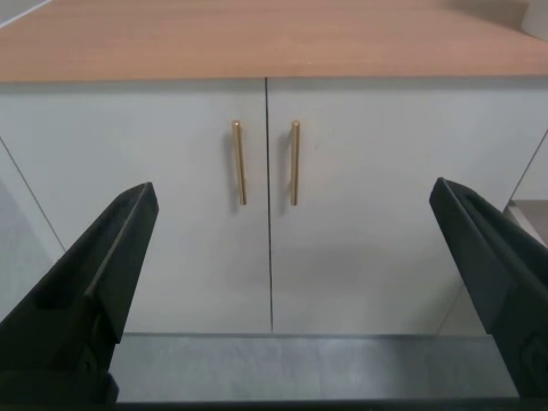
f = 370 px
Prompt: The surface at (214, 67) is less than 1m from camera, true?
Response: Yes.

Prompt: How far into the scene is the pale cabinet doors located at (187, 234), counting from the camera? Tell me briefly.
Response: It's about 0.694m away.

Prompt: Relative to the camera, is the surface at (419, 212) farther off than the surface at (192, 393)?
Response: No.

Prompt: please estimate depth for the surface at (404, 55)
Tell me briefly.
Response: The surface at (404, 55) sits about 0.490m away.

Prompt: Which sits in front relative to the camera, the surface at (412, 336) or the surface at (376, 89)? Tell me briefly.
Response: The nearer one is the surface at (376, 89).

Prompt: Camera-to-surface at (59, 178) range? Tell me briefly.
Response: 0.600m, roughly.

